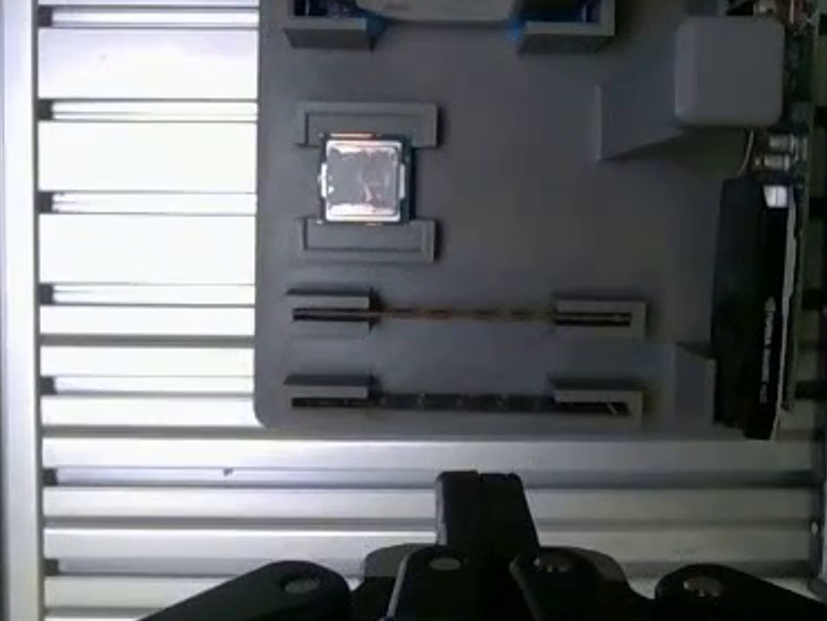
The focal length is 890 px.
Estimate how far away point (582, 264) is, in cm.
37.0
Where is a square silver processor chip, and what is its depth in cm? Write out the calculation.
Position in the image: (363, 166)
Endpoints: (320, 179), (407, 179)
Apparent size = 407 - 320 = 87 px
Physical size ≈ 3.5 cm
Depth = focal length × physical size / apparent size = 890 × 3.5 / 87 = 35.8 cm
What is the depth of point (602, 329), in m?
0.36
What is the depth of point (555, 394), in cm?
36.4
